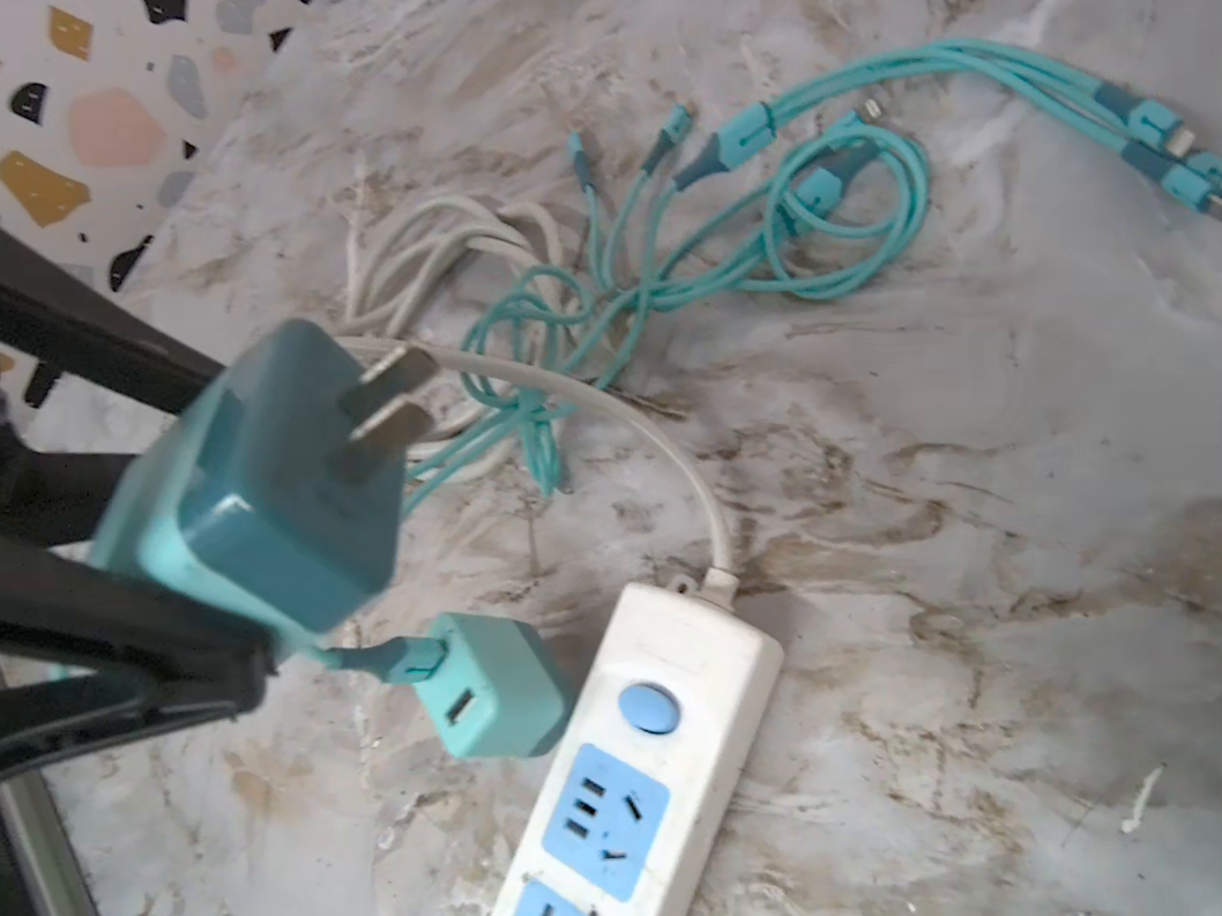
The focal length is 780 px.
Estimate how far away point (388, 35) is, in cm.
47.9
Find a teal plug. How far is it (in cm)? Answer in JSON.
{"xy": [496, 700], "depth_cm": 21.8}
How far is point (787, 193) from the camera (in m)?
0.288
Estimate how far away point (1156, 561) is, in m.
0.216
